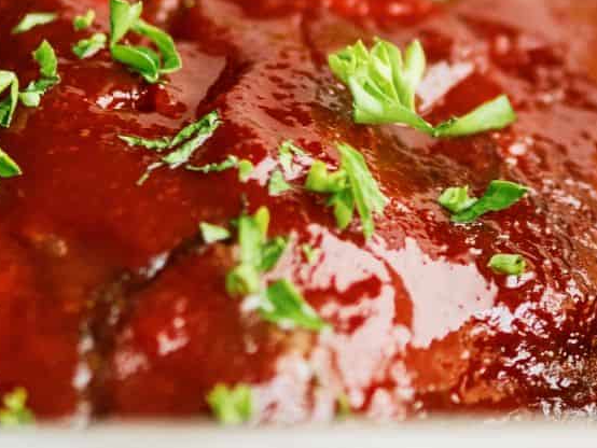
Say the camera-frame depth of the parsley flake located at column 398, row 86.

31.4 centimetres.

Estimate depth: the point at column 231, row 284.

28.6 centimetres.

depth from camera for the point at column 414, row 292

29.5 centimetres.

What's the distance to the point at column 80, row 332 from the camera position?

28.7 centimetres.

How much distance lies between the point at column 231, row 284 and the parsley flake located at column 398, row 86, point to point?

3.8 centimetres.

